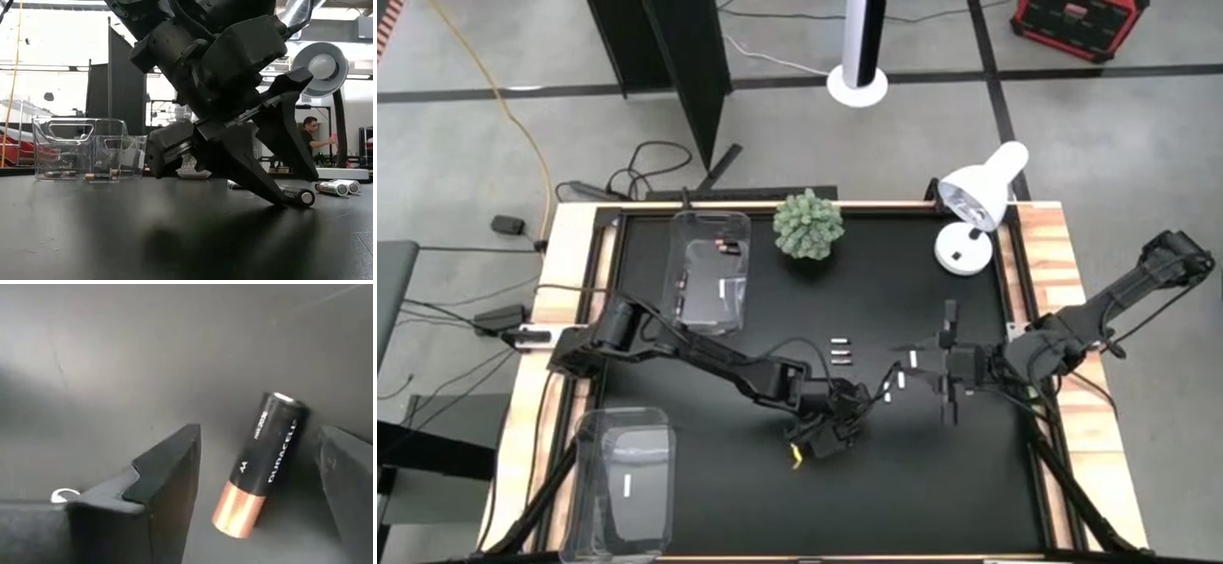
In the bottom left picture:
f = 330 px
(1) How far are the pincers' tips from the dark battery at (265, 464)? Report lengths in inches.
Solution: approx. 0.3in
